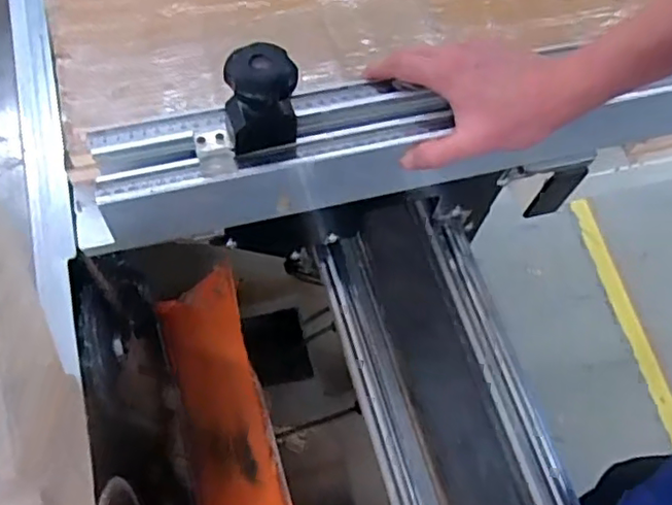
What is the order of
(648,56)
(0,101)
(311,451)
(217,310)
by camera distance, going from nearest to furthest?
(648,56), (0,101), (217,310), (311,451)

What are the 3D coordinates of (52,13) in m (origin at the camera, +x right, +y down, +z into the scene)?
(-0.270, -0.227, 0.582)

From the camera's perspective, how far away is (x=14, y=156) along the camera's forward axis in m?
0.52

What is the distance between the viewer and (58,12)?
1.914 feet

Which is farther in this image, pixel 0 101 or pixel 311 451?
pixel 311 451

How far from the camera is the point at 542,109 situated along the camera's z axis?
443 millimetres

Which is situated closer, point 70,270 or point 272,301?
point 70,270

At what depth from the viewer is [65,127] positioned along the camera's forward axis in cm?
53.7

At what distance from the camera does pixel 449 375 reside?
565 mm

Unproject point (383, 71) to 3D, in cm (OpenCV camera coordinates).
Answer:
(3.7, -14.4, 50.3)

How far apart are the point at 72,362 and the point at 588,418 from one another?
115.2 centimetres

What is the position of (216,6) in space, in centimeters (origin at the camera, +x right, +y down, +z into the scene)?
(-11.6, -23.9, 60.5)

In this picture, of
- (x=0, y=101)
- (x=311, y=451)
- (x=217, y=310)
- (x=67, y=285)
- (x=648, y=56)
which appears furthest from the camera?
(x=311, y=451)

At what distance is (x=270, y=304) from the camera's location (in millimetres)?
1225

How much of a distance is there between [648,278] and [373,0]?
105.2cm

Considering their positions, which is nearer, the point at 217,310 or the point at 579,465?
the point at 217,310

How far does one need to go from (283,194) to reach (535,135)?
0.624 ft

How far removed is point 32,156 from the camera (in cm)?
52.0

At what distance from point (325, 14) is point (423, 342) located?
0.33m

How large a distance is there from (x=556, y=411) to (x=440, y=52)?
103.4 cm

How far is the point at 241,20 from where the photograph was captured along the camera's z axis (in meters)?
0.60

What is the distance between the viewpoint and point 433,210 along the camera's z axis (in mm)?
618

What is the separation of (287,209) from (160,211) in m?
0.10
